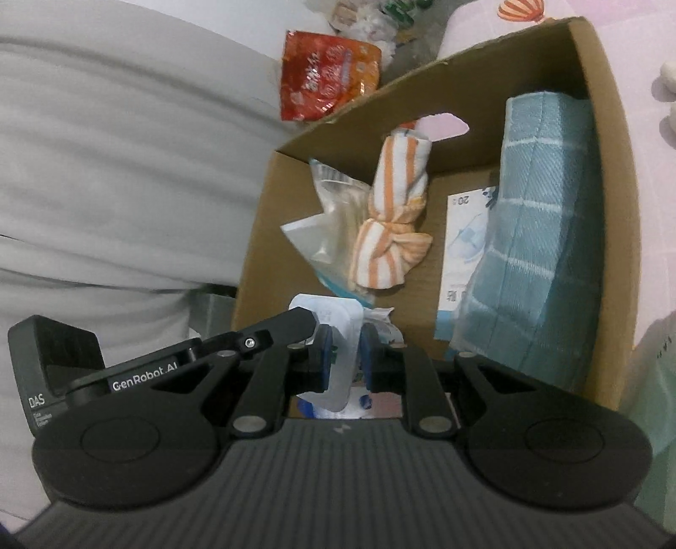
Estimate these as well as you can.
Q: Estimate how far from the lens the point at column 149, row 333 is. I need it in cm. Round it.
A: approx. 110 cm
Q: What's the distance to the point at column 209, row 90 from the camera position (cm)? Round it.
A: approx. 117 cm
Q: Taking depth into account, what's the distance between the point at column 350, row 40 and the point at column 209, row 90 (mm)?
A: approx. 646 mm
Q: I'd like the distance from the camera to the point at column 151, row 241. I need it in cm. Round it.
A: approx. 104 cm
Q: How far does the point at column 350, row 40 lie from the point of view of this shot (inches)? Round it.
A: approx. 41 in
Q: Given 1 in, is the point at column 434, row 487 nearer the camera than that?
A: nope
